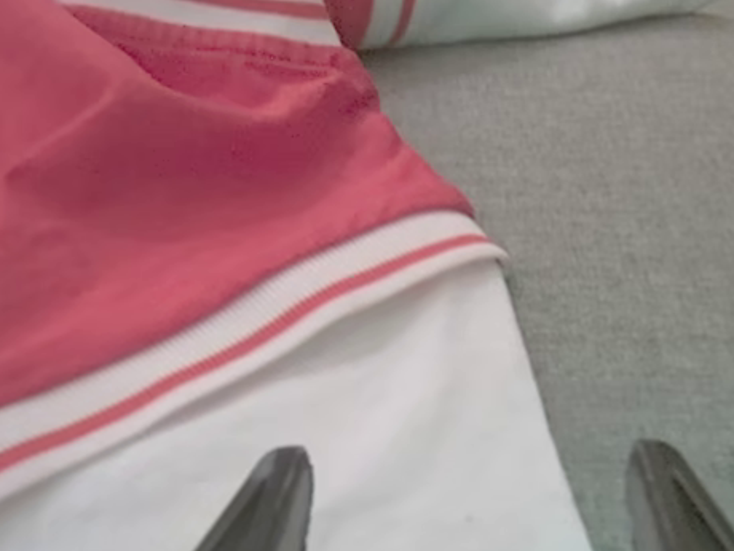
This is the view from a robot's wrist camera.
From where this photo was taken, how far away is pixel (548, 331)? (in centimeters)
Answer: Pixel (548, 331) sits about 15.0 centimeters away.
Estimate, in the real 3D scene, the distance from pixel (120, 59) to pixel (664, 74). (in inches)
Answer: 5.8 inches or so.
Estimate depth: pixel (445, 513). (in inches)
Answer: The depth is 4.7 inches.
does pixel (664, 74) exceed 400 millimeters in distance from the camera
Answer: Nope
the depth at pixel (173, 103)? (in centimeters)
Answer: Close to 17.8 centimeters.
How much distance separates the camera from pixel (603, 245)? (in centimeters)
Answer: 16.9 centimeters, roughly.
